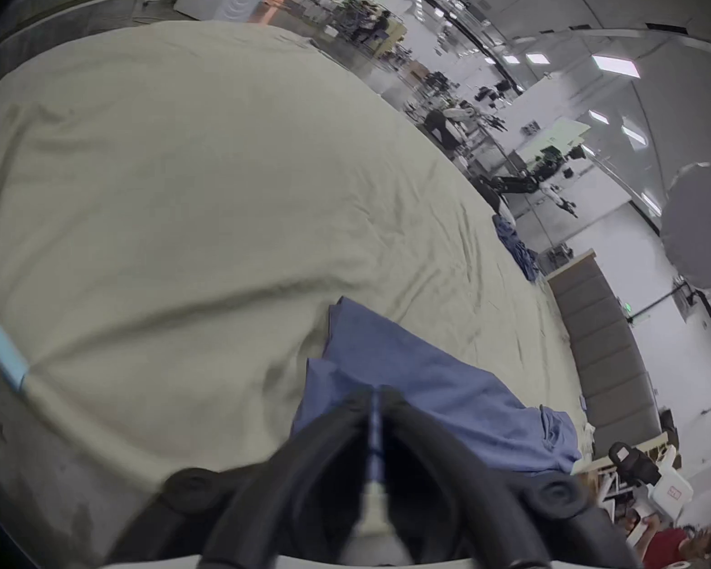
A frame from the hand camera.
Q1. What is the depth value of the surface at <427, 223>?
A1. Around 45.1 centimetres

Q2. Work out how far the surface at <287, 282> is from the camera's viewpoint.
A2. Around 20.9 centimetres

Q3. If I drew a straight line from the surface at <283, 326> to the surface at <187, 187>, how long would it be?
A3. Around 14.5 centimetres

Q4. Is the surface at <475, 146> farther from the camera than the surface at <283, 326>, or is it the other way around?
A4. The surface at <475, 146>

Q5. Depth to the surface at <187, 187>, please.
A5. Around 18.2 centimetres

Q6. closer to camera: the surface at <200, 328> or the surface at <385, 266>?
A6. The surface at <200, 328>

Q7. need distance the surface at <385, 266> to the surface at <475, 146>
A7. Around 452.2 centimetres

